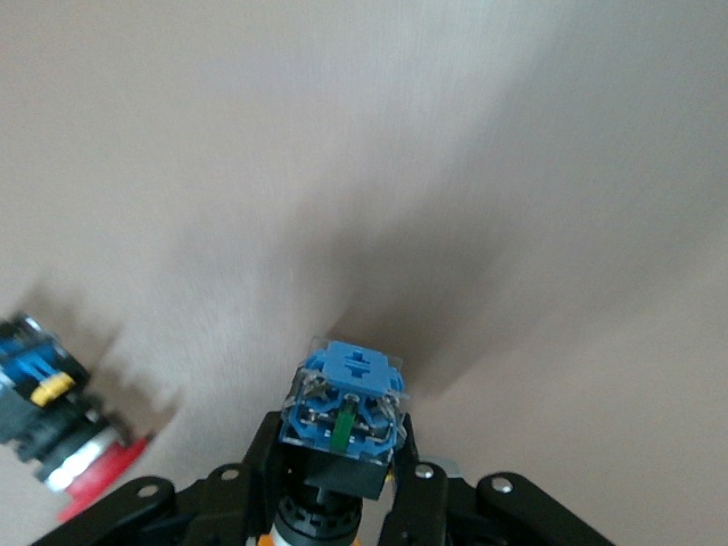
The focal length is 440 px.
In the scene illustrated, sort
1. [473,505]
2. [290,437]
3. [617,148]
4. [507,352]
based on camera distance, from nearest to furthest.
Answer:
[473,505], [290,437], [617,148], [507,352]

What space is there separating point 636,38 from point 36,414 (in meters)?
0.25

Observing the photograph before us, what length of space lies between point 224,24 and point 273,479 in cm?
15.0

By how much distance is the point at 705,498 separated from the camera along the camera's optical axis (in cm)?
18.7

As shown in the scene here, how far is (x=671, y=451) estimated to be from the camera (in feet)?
0.60

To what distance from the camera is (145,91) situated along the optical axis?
156mm

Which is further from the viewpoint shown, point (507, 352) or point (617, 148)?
point (507, 352)

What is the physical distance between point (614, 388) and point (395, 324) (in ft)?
0.30

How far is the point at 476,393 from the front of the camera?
0.18 metres

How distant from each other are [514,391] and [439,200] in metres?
0.08

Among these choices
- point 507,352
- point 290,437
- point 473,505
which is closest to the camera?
point 473,505

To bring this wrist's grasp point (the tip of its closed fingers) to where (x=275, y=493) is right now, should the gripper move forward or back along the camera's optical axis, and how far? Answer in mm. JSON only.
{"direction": "back", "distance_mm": 27}

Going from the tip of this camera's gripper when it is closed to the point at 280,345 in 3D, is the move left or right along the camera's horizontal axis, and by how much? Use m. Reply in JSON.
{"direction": "left", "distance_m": 0.024}

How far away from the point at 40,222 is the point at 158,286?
2.02 inches

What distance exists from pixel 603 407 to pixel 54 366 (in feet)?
0.73

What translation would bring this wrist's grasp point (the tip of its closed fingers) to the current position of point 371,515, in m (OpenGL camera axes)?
(0.013, -0.051, -0.036)

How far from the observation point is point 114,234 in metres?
0.17

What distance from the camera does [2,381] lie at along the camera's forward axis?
0.515ft

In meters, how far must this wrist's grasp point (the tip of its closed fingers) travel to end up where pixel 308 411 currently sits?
0.04

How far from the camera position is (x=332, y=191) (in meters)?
0.16

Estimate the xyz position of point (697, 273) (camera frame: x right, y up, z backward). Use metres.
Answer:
(0.124, 0.000, -0.163)

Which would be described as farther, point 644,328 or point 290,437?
point 644,328

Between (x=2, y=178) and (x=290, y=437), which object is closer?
(x=290, y=437)

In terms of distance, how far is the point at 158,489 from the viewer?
0.354ft

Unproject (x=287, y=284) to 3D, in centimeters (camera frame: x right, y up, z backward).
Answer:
(-3.1, -0.4, -17.2)

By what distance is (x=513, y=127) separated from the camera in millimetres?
153

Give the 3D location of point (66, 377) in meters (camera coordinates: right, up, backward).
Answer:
(-0.114, -0.039, -0.166)
